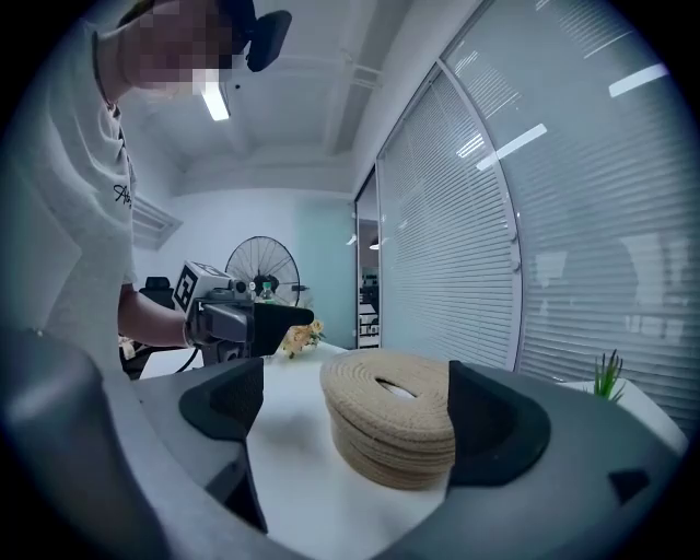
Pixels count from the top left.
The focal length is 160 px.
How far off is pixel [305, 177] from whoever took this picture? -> Roughly 216.9 centimetres.
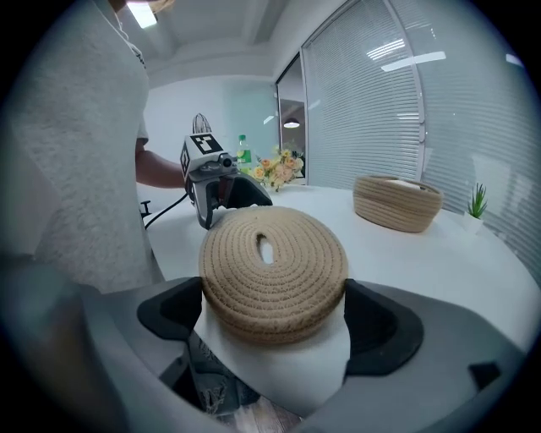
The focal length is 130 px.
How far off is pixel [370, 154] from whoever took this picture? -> Roughly 66.3 centimetres.
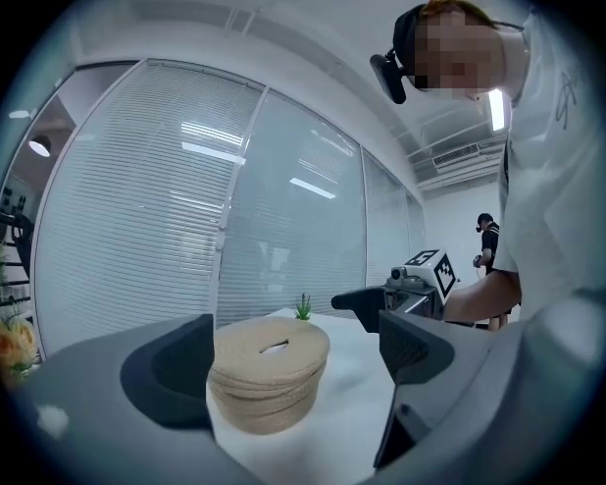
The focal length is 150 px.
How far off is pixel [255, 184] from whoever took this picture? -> Roughly 74.5 centimetres.
